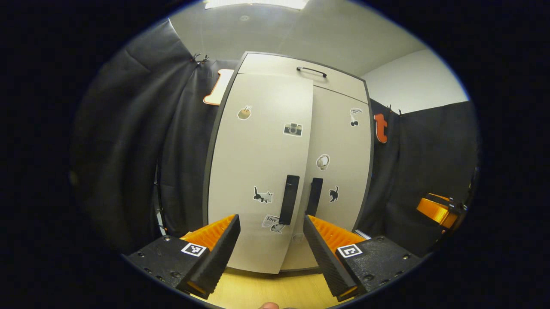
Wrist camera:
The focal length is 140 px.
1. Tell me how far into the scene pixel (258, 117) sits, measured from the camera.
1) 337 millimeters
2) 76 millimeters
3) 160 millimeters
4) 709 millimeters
1
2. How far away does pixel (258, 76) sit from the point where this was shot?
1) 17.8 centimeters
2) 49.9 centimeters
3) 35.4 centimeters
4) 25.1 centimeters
3
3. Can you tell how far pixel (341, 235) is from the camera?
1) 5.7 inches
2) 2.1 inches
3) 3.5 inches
3
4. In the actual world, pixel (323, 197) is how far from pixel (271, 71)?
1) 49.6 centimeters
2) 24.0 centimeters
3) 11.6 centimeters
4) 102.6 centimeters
1
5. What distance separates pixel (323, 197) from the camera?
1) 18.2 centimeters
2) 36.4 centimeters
2
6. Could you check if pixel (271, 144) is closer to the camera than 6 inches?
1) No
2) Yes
1
